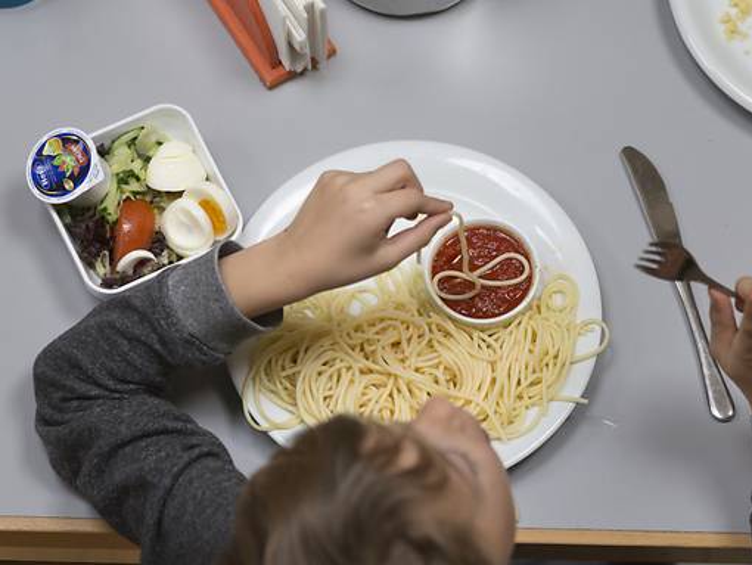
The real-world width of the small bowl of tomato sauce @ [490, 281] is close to 8 cm.
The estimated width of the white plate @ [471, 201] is 26 cm.
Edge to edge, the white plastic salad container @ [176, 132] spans 13 cm.
